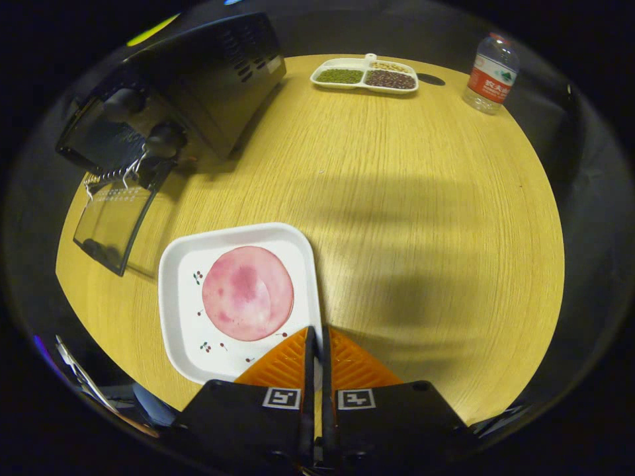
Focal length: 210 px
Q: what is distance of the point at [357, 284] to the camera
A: Close to 144 mm.
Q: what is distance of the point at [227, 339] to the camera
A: Close to 144 mm.
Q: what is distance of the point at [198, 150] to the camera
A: Close to 176 mm.
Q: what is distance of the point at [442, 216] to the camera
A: Close to 152 mm.
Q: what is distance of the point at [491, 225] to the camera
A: Close to 140 mm.
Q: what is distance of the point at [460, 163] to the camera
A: Close to 167 mm.
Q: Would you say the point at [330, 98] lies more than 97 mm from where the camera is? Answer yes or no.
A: yes
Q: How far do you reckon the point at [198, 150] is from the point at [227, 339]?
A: About 207 mm apart.
